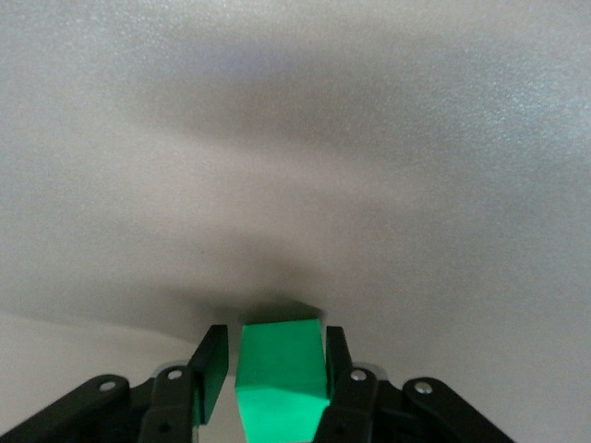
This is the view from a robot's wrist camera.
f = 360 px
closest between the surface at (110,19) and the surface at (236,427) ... the surface at (110,19)
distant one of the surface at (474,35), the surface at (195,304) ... the surface at (195,304)
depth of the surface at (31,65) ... 11.3 cm
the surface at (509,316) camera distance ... 16.3 cm
